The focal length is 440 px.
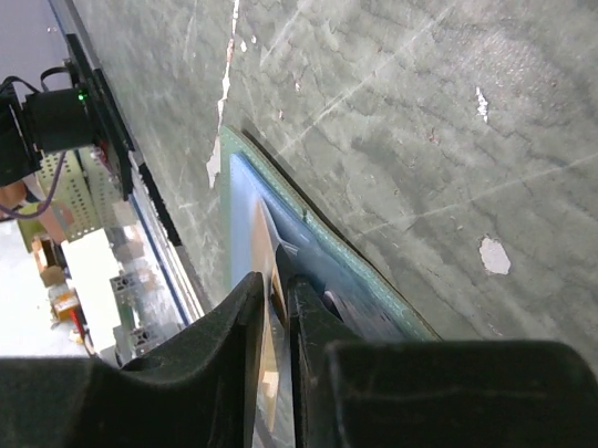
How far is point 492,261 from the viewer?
89 millimetres

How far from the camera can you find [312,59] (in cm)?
12.1

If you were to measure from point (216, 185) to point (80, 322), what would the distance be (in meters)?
2.897

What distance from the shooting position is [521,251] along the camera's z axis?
82mm

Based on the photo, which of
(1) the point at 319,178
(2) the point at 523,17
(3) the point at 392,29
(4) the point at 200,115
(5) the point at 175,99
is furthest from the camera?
(5) the point at 175,99

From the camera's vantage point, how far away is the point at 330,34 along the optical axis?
112 millimetres

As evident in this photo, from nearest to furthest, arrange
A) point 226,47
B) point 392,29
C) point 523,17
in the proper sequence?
1. point 523,17
2. point 392,29
3. point 226,47

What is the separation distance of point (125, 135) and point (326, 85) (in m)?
0.334

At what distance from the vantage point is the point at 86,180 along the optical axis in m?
0.927

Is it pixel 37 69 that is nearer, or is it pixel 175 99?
pixel 175 99

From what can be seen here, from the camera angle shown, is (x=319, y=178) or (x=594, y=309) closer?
(x=594, y=309)

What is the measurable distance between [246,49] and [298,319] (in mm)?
100

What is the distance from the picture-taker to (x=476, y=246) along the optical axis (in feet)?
0.299

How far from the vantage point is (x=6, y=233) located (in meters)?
3.027

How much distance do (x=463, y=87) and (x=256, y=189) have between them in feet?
0.304

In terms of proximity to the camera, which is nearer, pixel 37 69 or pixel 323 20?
pixel 323 20

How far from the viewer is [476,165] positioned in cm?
8.6

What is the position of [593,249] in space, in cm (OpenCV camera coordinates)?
(4.8, 0.4, 7.1)

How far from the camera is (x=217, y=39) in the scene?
6.68 inches

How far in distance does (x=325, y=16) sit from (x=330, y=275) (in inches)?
2.84

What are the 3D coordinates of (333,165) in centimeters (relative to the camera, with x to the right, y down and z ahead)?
(1.0, -1.7, 12.7)

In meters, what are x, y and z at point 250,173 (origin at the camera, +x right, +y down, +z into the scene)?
(-0.018, -0.019, 0.164)

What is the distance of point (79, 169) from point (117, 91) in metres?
0.611
